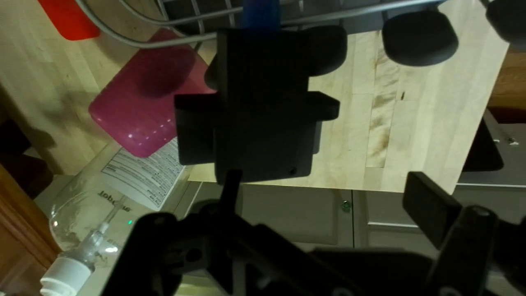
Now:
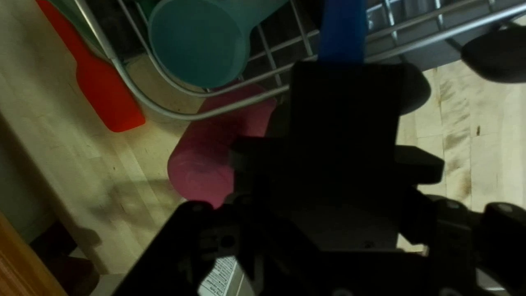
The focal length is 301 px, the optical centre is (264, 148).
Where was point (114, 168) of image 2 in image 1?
[67, 76]
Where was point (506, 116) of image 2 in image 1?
[427, 87]
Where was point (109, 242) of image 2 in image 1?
[63, 146]
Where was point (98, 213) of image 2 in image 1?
[51, 117]
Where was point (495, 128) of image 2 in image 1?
[417, 96]
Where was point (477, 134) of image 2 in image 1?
[401, 98]
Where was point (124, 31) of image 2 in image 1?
out of view
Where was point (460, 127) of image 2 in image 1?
[389, 90]
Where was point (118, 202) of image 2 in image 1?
[73, 110]
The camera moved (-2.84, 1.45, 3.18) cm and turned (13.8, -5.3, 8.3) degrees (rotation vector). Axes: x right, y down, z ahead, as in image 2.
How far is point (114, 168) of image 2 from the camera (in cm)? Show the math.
Same point in image 1: (67, 76)
Lens distortion: small
Corrected for the turn = (67, 76) rotated by (-13.8, 5.3, -8.3) degrees = (105, 176)
Parallax in x = 105 - 114 = -9 px, too small to triangulate
Estimated depth ≈ 40.3 cm
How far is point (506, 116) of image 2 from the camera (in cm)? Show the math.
Same point in image 1: (427, 87)
Lens distortion: small
Corrected for the turn = (427, 87) rotated by (-13.8, 5.3, -8.3) degrees = (454, 133)
Parallax in x = 454 - 506 = -52 px
Pixels from centre = 454 - 264 = 190 px
Depth = (focal length × move right - pixels from centre × move ahead) / parallax = (301 × (-2.84) - 190 × 3.18) / (-52) = (-854.84 - 604.2) / (-52) = -1459.04 / (-52) = 28.1 cm
